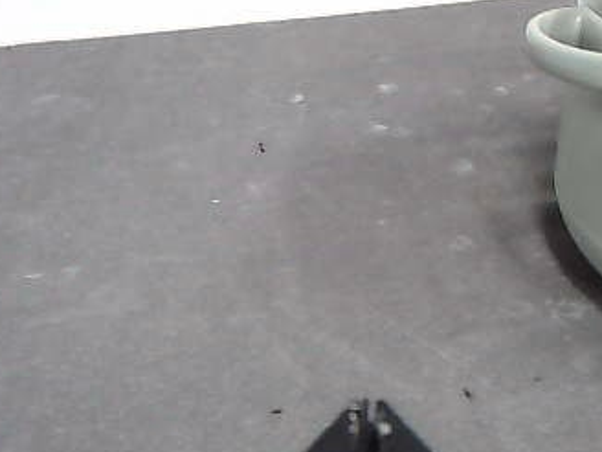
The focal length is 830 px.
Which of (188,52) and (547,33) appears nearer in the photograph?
(547,33)

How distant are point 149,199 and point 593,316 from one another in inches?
10.14

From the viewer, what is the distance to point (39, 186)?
1.683 feet

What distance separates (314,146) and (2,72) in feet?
1.086

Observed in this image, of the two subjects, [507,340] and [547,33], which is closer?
[547,33]

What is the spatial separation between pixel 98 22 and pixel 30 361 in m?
0.498

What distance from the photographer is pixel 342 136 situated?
53.3cm

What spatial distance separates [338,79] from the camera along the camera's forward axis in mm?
627

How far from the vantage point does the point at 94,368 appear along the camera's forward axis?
0.350m

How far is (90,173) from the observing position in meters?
0.522

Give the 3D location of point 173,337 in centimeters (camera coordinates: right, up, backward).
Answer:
(-5.5, -4.8, -36.2)

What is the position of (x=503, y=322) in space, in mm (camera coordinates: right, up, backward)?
(86, -41, -346)

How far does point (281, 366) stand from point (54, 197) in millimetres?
221

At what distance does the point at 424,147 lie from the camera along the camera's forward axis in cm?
50.6

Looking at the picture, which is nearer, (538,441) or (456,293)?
(538,441)

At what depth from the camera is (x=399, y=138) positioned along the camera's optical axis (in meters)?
0.521

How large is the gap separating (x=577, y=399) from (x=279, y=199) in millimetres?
217

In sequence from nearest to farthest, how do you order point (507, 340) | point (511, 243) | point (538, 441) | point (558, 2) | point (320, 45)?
1. point (538, 441)
2. point (507, 340)
3. point (511, 243)
4. point (320, 45)
5. point (558, 2)

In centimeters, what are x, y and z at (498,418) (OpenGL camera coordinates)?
(7.2, -7.0, -29.8)

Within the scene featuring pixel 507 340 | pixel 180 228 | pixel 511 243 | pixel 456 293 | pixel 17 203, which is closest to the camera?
pixel 507 340

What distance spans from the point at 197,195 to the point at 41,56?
1.138 ft

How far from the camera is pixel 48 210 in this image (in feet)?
1.587

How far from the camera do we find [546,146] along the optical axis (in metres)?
0.491
